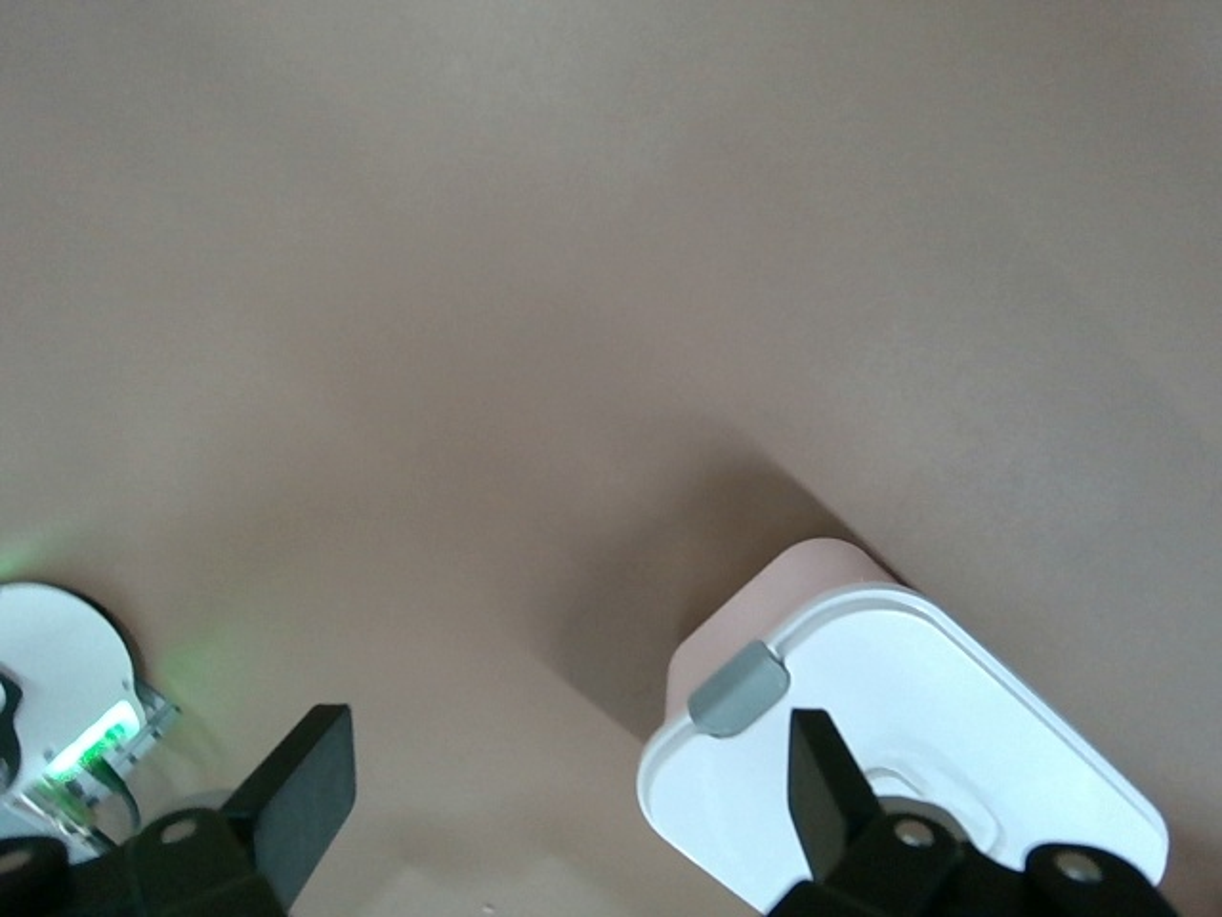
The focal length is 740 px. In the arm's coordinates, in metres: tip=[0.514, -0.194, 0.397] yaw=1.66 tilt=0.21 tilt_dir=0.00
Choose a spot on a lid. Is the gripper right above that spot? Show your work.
Lid: pixel (944, 730)
Where the gripper would land: (612, 390)
Gap right in the image ≈ 0.204 m
Gap up in the image ≈ -0.186 m
Image right, in the arm's axes = (cos(yaw), sin(yaw)) = (cos(1.66), sin(1.66)) = (-0.089, 0.996)
Image up, in the arm's axes = (-sin(yaw), cos(yaw)) = (-0.996, -0.089)
Move = gap right * image right + gap up * image up = 0.204 * (-0.089, 0.996) + (-0.186) * (-0.996, -0.089) = (0.167, 0.220) m
New position = tip + move = (0.514, -0.194) + (0.167, 0.220) = (0.681, 0.026) m
Distance to move = sqrt(0.167^2 + 0.220^2) = 0.276 m
Lined up (within 0.02 m)? 0.276 >= 0.02, so no
